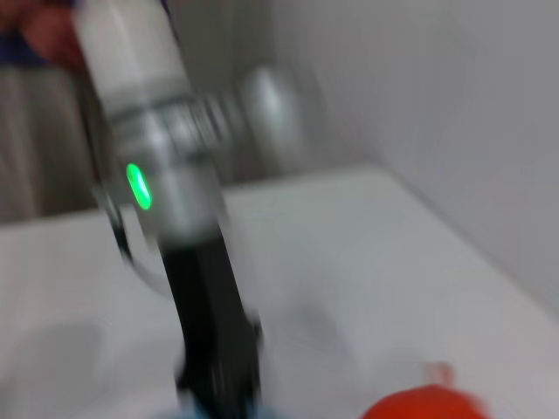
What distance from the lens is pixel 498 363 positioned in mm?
456

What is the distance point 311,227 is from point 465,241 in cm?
17.5

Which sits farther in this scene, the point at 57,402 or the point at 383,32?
the point at 383,32

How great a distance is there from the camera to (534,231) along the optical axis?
1.753 feet

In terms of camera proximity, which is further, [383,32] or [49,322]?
[383,32]

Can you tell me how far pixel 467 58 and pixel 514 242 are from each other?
0.666 feet

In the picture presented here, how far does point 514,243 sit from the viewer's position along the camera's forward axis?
1.855ft

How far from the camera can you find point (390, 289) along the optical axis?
1.750ft

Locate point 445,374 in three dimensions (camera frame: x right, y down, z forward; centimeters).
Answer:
(13.3, 13.7, 44.4)

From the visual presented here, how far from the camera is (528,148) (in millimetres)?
527

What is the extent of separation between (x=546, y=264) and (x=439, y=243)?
0.369 ft

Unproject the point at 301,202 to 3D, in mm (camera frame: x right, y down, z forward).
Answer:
(21, -11, 678)

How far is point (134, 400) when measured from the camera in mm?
425

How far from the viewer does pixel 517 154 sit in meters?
0.54

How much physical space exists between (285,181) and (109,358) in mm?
350

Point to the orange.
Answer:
(419,403)

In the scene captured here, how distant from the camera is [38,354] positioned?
0.47 meters
